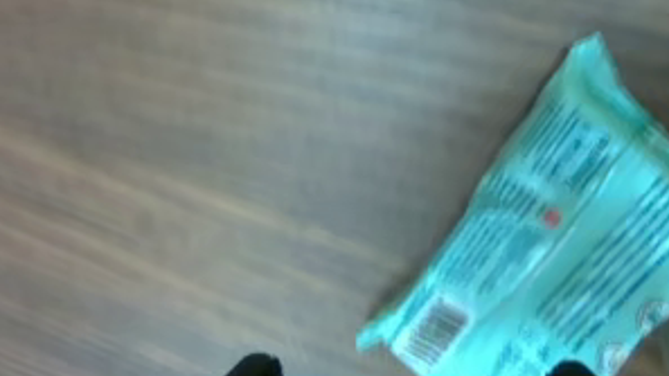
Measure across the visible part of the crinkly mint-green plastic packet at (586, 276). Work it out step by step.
True size ≈ 6.6 cm
Opposite edges: (476, 189), (651, 327)
Size in pixels = √((651 − 476)² + (327 − 189)²) = 223 px
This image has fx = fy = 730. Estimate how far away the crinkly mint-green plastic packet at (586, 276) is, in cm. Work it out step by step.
Depth = focal length × true size / size in pixels = 730 × 6.6 / 223 = 21.6 cm
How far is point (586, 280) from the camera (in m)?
0.22
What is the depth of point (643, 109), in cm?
21.5
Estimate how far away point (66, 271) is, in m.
0.27
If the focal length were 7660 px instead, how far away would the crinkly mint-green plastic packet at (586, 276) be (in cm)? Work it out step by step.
Depth = focal length × true size / size in pixels = 7660 × 6.6 / 223 = 226.7 cm
